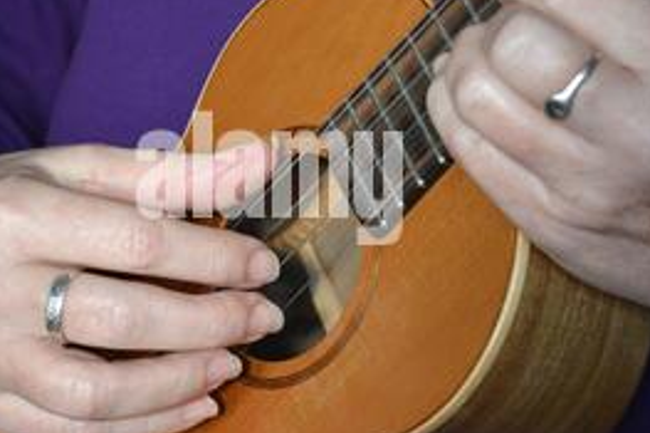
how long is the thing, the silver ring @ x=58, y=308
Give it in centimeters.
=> 2 cm
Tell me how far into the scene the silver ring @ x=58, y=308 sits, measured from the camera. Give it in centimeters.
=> 75 cm
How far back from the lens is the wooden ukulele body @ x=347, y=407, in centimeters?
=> 72 cm
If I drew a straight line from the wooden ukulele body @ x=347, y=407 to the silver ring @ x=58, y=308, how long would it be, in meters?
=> 0.11 m
